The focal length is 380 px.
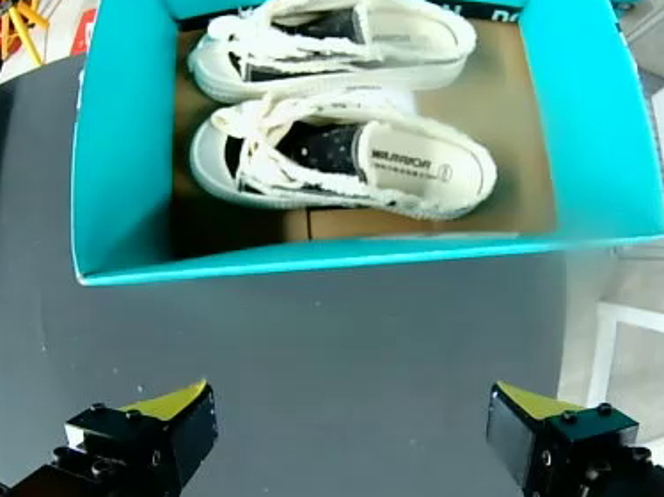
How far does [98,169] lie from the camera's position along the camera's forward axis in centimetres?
22.8

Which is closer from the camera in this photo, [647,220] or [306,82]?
[647,220]

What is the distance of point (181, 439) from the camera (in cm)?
8.8

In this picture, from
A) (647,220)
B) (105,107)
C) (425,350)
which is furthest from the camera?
(425,350)

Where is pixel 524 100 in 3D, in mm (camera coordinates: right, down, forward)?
(196, -156, 330)

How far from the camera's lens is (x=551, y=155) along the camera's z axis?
1.057 ft

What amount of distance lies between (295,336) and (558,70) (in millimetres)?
364

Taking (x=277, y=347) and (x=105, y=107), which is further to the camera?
(x=277, y=347)

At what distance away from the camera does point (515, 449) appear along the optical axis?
0.086m

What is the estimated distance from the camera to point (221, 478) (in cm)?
35.1

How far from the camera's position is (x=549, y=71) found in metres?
0.297

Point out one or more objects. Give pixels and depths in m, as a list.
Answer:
- open teal cardboard shoebox (316, 261): 0.193 m

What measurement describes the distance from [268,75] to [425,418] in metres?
0.358

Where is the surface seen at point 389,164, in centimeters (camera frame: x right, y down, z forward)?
(4.8, -7.1, 30.6)

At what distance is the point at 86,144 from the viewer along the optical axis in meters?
0.213

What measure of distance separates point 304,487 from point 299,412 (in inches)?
3.72

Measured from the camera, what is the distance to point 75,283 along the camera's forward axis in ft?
1.202

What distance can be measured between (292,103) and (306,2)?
9.6 centimetres
